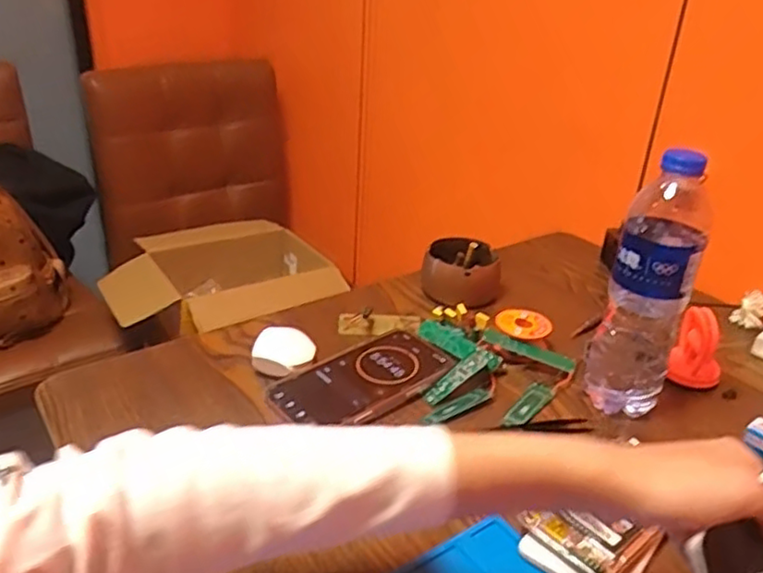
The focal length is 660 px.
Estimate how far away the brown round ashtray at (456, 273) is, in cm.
76.0
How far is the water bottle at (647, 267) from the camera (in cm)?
54.7
